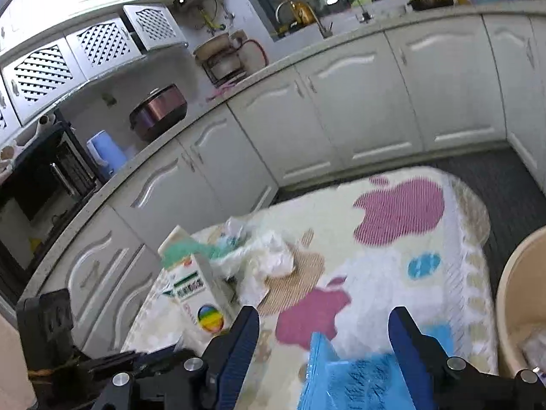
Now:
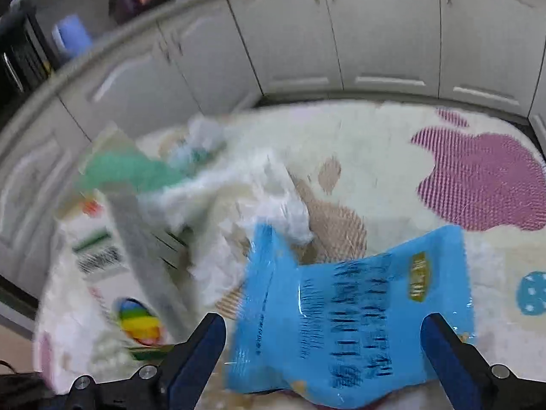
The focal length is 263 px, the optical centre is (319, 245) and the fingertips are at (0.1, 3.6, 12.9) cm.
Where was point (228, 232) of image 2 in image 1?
[255, 274]
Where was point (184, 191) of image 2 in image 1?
[230, 256]
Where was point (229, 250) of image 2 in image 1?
[257, 284]
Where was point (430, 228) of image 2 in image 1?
[359, 251]
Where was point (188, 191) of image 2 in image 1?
[233, 255]
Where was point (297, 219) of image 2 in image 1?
[287, 261]
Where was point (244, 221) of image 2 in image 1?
[262, 267]
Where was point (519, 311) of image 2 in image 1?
[410, 278]
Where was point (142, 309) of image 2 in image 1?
[213, 310]
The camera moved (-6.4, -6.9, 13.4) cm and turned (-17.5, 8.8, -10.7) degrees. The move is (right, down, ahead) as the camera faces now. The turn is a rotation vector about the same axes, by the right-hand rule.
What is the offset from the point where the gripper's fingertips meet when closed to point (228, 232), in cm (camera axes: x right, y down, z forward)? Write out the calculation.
Same point in image 1: (255, 274)
Lens distortion: small
With the camera's turn undone = (255, 274) rotated by (17.5, -8.8, 10.7) degrees = (211, 175)
Shift in y = 175 - 232 = -57 px
Pixels from centre = 175 - 245 = -70 px
Depth = (focal length * move down - pixels from centre * move ahead) / shift = (263 * (-6.9) - (-70) * 13.4) / (-57) = (-1814.7 - (-938)) / (-57) = -876.7 / (-57) = 15.4 cm
Right of the camera ≈ -5.5 cm
Down from the camera ≈ -0.8 cm
Offset = (right, down, depth) - fingertips = (-5.5, -0.8, 15.4) - (0.1, 3.6, 12.9) = (-5.6, -4.4, 2.5) cm
Between the fingers? no
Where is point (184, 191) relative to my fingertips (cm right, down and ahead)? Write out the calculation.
Same point in image 1: (230, 256)
Lens distortion: too large to triangulate
Depth ≈ 14.8 cm
Right of the camera ≈ -8.5 cm
Down from the camera ≈ -3.4 cm
Offset = (right, down, depth) - fingertips = (-8.5, -3.4, 14.8) - (0.1, 3.6, 12.9) = (-8.6, -7.0, 1.9) cm
Between the fingers? no
